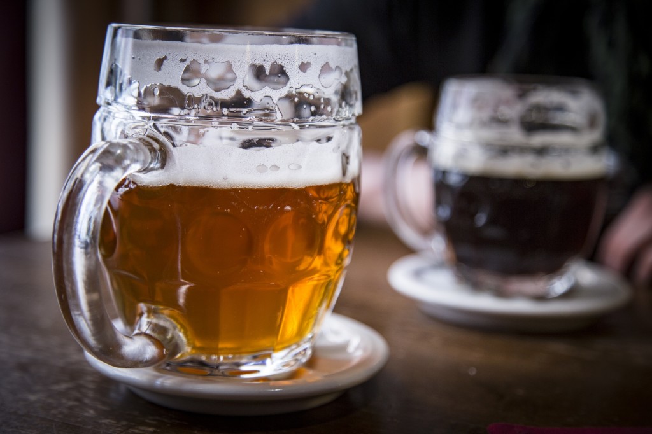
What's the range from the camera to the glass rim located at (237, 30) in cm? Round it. 43
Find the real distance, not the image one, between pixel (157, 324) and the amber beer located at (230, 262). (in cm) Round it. 4
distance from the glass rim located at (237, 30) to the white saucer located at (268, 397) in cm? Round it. 14
